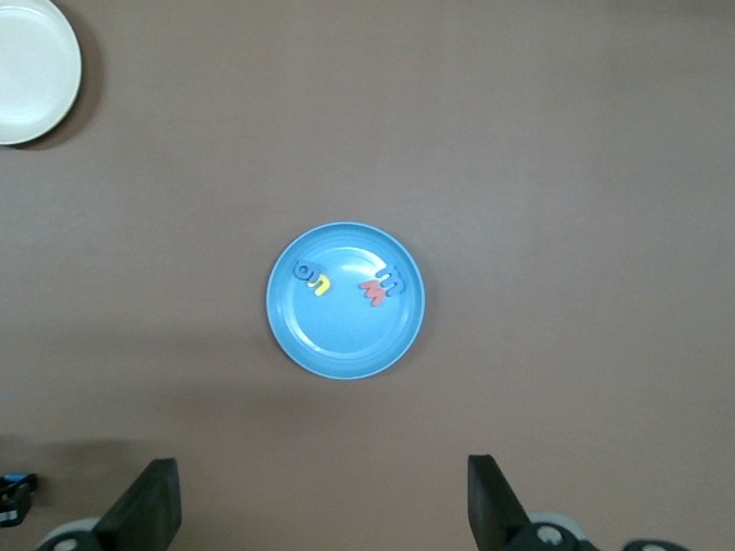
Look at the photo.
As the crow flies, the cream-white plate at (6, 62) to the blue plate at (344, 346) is 567 millimeters.
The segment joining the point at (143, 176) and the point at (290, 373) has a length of 319 millimeters.
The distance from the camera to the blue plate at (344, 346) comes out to 628 millimeters.
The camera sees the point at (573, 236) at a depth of 637 millimeters.
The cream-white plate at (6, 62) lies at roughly 618 millimeters from the camera.
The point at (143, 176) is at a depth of 628 millimeters.
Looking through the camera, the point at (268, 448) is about 634 millimeters away.
